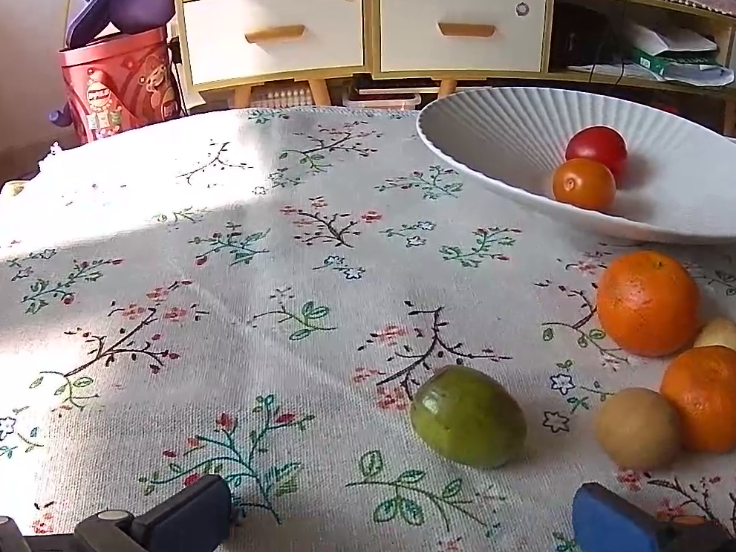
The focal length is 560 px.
Query: Please tell me the depth of the flowery tablecloth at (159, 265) as seen from the camera. (Unit: mm) Number only.
Result: 243
Query: Which one is more distant from the lens: the small brown fruit at (639, 428) or the white plate?
Result: white plate
Query: Let me know the depth of the small orange. (Unit: mm) Number only.
Result: 154
Query: Which of the red tomato or the green fruit at (469, 417) is the shorter distance from the camera?
Result: green fruit
Query: How far away from the viewer does the pale fruit at (723, 336) sit (mm)? Number only.
Result: 182
Query: From this photo, how wide is the green fruit at (469, 417) (mm)? Number only.
Result: 34
